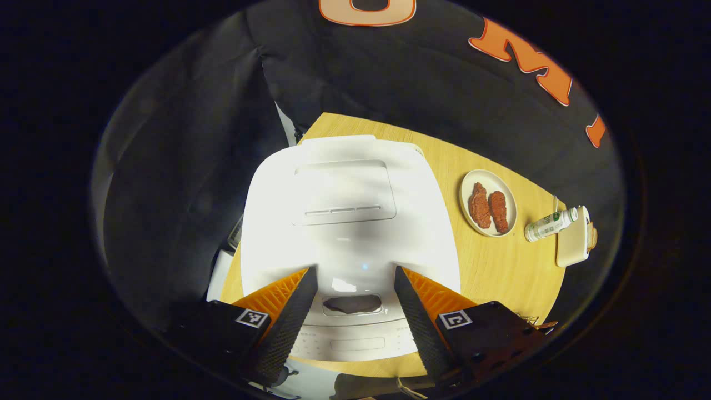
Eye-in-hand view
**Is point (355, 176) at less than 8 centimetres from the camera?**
no

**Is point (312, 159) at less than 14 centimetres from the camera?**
no

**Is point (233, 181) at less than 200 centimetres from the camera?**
yes

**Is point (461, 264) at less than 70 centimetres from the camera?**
yes

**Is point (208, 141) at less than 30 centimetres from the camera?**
no

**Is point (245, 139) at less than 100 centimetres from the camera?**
yes

